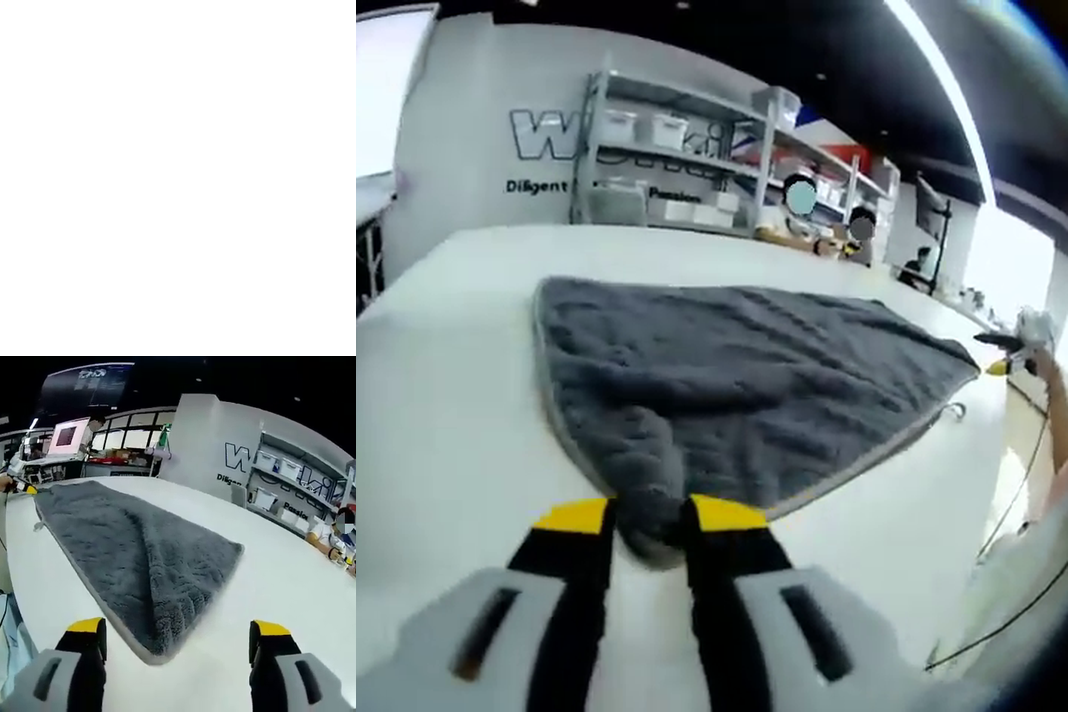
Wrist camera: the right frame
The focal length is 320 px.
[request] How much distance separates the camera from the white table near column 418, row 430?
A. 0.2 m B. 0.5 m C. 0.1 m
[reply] C. 0.1 m
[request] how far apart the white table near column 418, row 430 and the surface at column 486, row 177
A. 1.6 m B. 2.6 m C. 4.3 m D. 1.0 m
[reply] B. 2.6 m
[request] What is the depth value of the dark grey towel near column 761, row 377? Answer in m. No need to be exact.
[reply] 0.2 m
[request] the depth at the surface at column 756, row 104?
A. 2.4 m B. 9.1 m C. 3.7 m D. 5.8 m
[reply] A. 2.4 m
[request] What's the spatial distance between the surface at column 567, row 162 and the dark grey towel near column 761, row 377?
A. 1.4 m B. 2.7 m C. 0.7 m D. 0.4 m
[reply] B. 2.7 m
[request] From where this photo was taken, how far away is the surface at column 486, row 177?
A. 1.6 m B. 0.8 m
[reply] A. 1.6 m
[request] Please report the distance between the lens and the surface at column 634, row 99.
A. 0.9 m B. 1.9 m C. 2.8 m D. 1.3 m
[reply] B. 1.9 m
